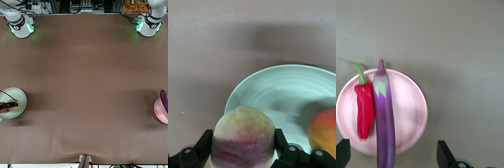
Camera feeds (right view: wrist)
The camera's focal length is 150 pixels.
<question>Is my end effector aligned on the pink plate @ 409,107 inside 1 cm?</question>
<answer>no</answer>
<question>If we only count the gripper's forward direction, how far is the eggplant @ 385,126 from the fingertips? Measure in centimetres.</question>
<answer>Still 13.7 cm.</answer>
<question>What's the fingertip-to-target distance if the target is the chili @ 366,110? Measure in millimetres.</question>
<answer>158 mm from the fingertips.</answer>
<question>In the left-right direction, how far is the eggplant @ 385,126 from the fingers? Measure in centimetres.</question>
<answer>Close to 2.6 cm to the left.</answer>
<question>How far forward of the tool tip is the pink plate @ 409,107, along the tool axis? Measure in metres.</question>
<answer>The pink plate @ 409,107 is 0.185 m ahead.</answer>
